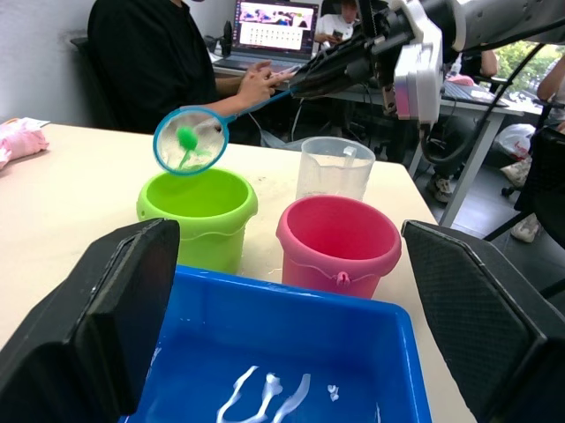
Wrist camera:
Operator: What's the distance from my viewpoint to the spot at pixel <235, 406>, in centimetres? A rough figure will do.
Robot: ~24 centimetres
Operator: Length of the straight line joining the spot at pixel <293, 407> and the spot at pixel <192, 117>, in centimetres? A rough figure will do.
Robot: ~26 centimetres
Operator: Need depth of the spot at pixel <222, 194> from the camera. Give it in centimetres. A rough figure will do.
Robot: ~37 centimetres
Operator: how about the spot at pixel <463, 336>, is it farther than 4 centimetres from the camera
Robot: yes
